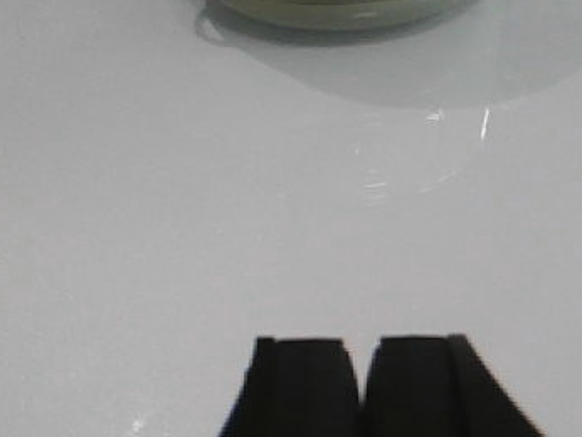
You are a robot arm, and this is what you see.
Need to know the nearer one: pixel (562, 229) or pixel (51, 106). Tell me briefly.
The closer one is pixel (562, 229).
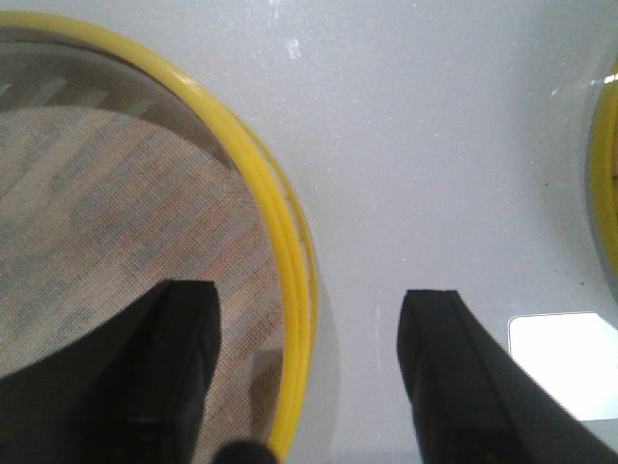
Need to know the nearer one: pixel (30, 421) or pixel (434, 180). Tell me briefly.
The closer one is pixel (30, 421).
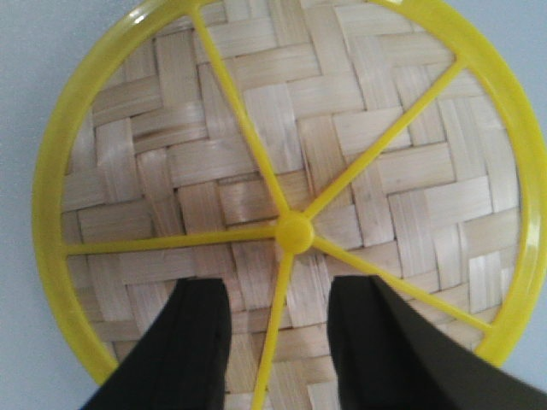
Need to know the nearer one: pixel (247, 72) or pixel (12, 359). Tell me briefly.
The closer one is pixel (247, 72).
